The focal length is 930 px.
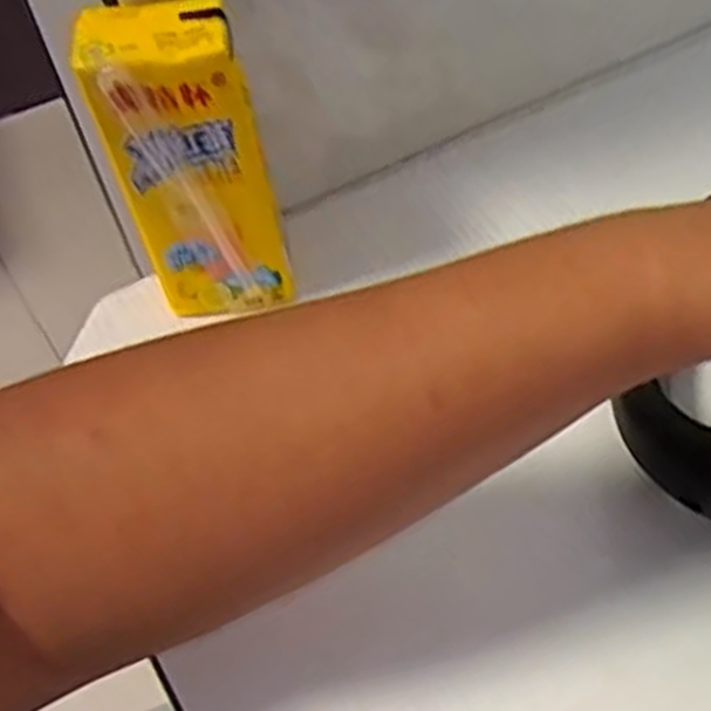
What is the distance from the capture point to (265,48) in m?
0.42

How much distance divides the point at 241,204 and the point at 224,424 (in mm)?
177

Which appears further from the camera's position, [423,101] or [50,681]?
[423,101]

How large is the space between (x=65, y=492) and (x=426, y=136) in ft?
1.04

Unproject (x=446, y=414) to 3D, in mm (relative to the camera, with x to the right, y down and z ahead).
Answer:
(24, 15, 238)

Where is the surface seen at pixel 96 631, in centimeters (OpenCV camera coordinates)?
(-7.1, 7.7, 26.2)

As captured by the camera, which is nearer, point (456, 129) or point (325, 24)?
point (325, 24)

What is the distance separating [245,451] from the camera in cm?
24.4

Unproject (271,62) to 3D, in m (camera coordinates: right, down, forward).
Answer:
(-0.035, -0.127, 0.430)

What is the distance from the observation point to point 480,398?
0.778ft

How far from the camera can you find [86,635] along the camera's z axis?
26.3 cm

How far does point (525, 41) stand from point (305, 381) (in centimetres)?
31.3

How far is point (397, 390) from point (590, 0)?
1.112 ft

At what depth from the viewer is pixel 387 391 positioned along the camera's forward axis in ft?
0.78

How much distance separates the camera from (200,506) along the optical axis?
242 millimetres

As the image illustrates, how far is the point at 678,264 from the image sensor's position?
222 mm

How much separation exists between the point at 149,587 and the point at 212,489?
1.39 inches

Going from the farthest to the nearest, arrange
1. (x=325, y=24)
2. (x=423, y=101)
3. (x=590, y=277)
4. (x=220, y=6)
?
(x=423, y=101) → (x=325, y=24) → (x=220, y=6) → (x=590, y=277)

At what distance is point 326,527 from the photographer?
0.25m

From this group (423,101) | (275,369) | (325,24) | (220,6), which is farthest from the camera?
(423,101)

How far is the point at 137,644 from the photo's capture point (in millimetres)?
278

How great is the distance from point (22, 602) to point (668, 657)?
21.1 centimetres

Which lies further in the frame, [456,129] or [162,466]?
[456,129]
